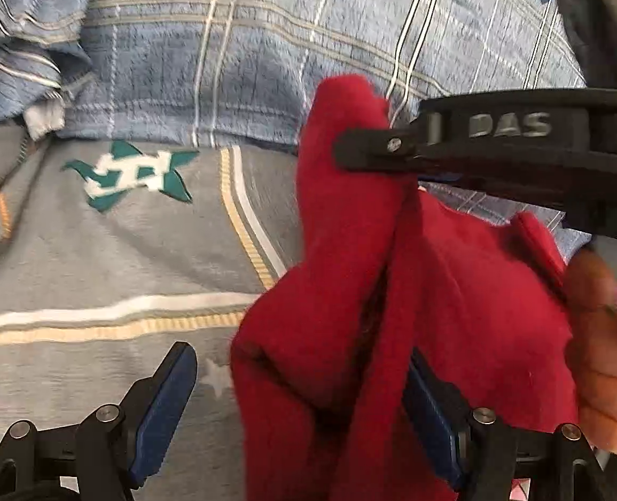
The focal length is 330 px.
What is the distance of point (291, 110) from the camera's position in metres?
0.238

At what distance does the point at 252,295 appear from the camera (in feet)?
0.537

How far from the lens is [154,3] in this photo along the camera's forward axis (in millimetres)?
168

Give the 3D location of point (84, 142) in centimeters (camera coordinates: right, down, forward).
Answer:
(-17.4, -8.8, 20.6)

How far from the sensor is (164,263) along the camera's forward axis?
154 mm

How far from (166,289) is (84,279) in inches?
1.75

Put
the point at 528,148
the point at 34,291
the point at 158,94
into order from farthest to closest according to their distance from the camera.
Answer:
the point at 158,94 → the point at 34,291 → the point at 528,148

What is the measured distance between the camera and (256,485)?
9.1 centimetres

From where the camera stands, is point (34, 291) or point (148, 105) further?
point (148, 105)

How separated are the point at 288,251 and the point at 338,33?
168mm

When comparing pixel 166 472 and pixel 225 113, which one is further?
pixel 225 113

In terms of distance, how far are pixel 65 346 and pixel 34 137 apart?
0.160m

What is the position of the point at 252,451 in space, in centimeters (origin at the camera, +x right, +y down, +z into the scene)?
(-1.8, 6.8, 9.5)

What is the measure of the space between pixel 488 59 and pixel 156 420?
0.348 metres

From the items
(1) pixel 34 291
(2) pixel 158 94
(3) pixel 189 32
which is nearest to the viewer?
(1) pixel 34 291

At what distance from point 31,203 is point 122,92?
0.111 meters

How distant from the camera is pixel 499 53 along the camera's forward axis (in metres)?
0.236

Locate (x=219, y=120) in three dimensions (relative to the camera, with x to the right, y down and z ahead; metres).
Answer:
(-0.069, -0.104, 0.241)

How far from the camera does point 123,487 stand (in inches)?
1.78

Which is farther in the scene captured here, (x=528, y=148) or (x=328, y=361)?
(x=328, y=361)

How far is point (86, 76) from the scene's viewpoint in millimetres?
187

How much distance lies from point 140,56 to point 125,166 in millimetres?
86

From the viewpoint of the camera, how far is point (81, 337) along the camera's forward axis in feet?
0.379
